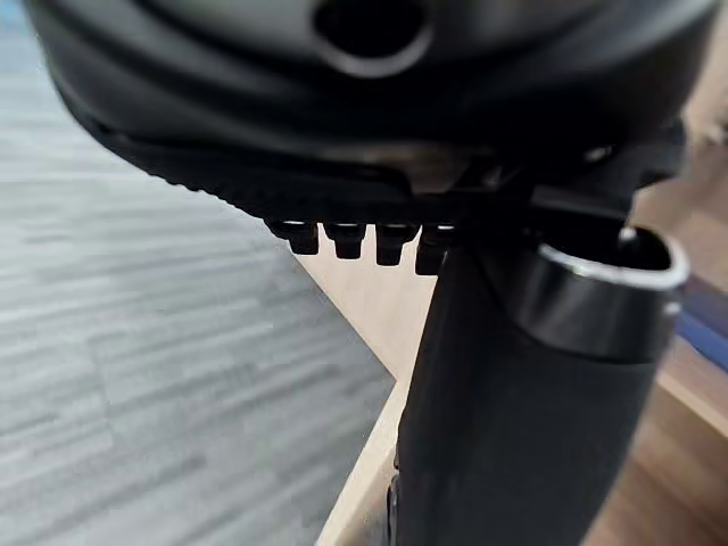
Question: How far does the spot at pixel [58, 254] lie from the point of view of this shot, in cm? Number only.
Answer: 93.9

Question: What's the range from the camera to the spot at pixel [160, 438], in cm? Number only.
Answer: 65.5

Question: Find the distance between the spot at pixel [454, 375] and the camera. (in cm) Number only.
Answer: 5.4

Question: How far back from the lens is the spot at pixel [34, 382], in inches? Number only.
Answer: 26.3

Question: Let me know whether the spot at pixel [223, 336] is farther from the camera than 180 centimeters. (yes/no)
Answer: No

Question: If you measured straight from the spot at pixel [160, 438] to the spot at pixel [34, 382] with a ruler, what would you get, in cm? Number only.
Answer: 28.7

